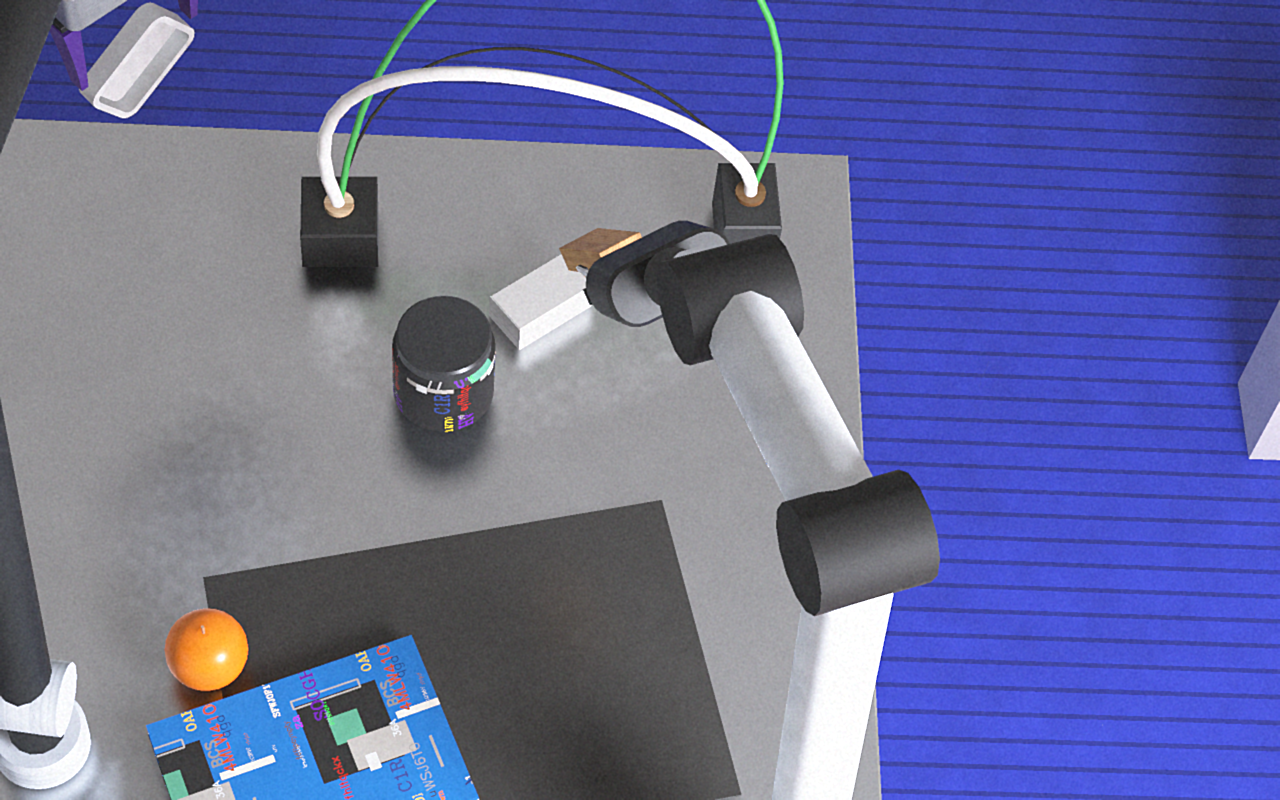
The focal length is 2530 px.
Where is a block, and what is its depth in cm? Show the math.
Location: (538, 302)
Edge pixels: (525, 276), (555, 327)
Span in pixels = √((555 − 525)² + (327 − 276)²) = 59 px
Real span ≈ 5.3 cm
Depth = focal length × real span / span in pixels = 2530 × 5.3 / 59 = 227.3 cm
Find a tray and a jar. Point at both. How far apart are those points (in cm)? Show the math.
Tray: pixel (137, 60), depth ≈ 205.6 cm
Jar: pixel (443, 363), depth ≈ 216.0 cm
Gap across the image ≈ 34.3 cm
Depth gap = 216.0 − 205.6 = 10.4 cm
Straight-line distance = √(gap across the image² + depth gap²) = √(34.3² + 10.4²) = 35.8 cm
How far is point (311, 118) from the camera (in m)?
3.484
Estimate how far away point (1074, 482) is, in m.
3.261
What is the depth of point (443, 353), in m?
2.165
